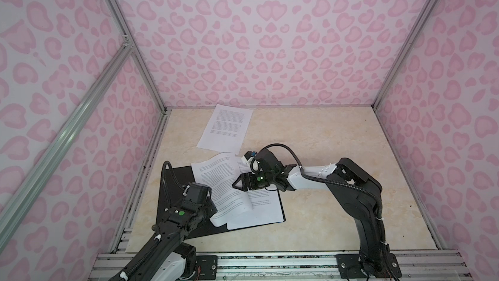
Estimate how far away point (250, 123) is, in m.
1.16
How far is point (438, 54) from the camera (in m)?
0.85
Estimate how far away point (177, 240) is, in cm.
56.1
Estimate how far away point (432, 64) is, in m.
0.88
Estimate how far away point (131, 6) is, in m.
0.86
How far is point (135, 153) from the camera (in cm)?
103.5
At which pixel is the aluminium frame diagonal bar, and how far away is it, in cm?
(34, 184), 52.5 cm
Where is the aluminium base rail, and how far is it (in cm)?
(232, 267), 76.3 cm
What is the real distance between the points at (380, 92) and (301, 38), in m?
0.55
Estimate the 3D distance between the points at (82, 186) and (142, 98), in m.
0.49
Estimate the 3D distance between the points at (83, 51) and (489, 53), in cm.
126.0
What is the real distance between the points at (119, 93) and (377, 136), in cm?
118.9
